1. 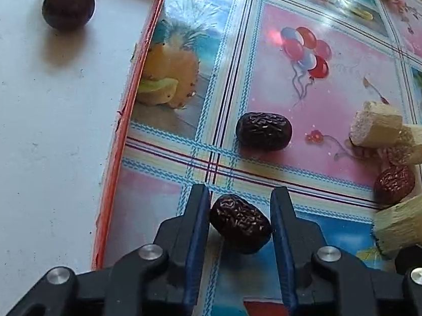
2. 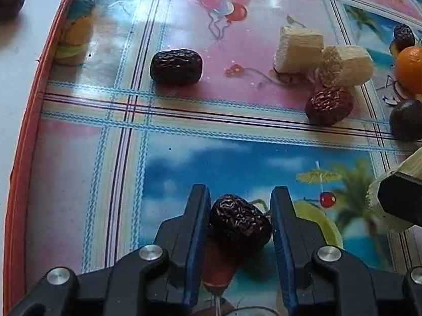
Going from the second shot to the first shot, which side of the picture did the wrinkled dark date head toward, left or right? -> left
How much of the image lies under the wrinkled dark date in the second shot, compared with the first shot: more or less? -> more
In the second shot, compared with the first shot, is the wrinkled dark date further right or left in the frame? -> right
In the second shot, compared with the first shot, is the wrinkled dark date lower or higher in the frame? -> higher
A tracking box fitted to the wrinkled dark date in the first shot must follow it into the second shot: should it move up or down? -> up
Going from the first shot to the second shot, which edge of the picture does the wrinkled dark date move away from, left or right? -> left
